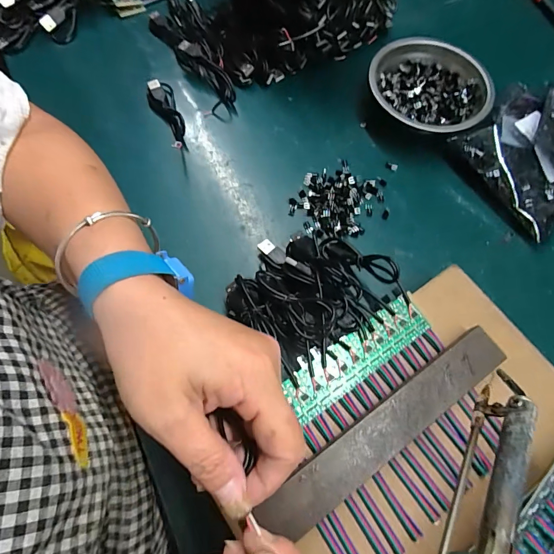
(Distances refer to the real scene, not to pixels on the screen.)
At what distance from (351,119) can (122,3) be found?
12.35 inches

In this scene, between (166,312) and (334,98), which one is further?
(334,98)

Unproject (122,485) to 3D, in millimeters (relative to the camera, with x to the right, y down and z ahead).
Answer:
(-118, 159, 282)

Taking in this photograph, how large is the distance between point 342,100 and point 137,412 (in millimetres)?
395

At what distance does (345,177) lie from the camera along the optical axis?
1.243ft

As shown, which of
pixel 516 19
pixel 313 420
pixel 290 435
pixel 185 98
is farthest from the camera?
pixel 516 19

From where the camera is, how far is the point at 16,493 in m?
0.181

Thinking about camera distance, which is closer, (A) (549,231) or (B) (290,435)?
(B) (290,435)

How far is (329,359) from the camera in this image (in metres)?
0.275

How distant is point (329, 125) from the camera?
0.411m

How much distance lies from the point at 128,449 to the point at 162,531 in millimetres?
76

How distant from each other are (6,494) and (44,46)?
475 mm

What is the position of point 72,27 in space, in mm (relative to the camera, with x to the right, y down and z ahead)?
(-243, -296, 439)

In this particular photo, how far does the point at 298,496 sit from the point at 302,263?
0.169 meters

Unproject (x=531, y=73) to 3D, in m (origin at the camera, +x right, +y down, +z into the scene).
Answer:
(0.368, -0.294, 0.535)

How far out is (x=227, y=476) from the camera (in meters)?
0.170

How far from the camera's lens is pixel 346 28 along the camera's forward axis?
409 mm

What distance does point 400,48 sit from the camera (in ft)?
1.369

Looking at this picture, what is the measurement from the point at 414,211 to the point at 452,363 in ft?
0.567

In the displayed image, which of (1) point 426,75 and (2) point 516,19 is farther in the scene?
(2) point 516,19

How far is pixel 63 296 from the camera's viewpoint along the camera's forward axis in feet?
1.217

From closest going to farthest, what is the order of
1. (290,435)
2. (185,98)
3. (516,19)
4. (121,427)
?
1. (290,435)
2. (121,427)
3. (185,98)
4. (516,19)

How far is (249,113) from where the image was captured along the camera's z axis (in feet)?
1.351
